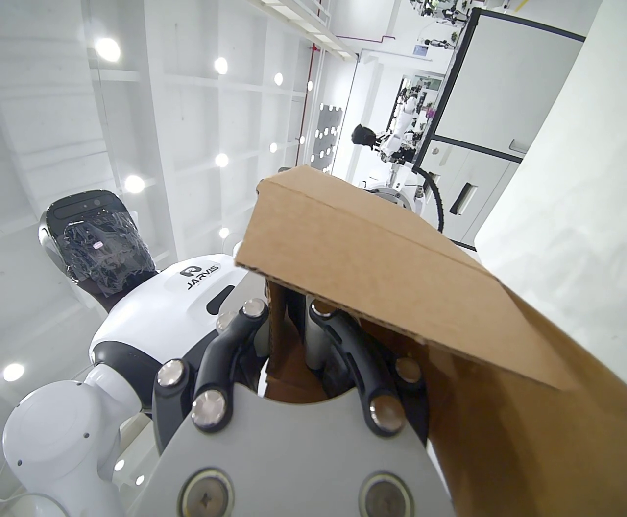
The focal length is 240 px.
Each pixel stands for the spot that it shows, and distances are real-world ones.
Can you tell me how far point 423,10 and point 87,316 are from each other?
25.877 ft

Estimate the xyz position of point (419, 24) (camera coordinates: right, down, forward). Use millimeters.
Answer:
(2571, -5040, 4782)

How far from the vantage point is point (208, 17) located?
354.1cm

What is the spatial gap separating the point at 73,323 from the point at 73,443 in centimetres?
421.7

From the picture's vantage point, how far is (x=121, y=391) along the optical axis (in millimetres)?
314

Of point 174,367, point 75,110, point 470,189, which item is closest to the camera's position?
point 174,367

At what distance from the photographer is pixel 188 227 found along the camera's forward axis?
14.752 ft

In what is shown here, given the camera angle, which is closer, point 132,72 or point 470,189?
point 470,189

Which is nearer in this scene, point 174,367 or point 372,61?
point 174,367

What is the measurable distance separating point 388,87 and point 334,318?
23.771ft

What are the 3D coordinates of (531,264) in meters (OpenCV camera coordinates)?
(0.389, 0.022, 0.376)

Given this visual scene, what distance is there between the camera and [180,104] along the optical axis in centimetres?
359.5

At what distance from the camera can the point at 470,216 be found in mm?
863

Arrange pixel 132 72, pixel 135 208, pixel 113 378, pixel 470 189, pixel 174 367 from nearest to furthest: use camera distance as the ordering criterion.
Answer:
pixel 174 367 < pixel 113 378 < pixel 470 189 < pixel 132 72 < pixel 135 208

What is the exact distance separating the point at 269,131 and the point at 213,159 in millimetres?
1769

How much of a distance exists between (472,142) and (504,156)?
0.365 ft

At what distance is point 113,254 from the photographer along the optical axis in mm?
450

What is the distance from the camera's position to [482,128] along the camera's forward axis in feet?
2.385

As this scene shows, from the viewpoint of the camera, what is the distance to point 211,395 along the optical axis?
0.060 metres

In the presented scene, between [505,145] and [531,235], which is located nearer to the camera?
[531,235]

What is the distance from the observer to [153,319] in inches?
13.46

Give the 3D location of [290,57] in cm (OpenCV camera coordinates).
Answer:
(-30.5, -445.1, 518.8)

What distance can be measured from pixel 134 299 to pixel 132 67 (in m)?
4.144
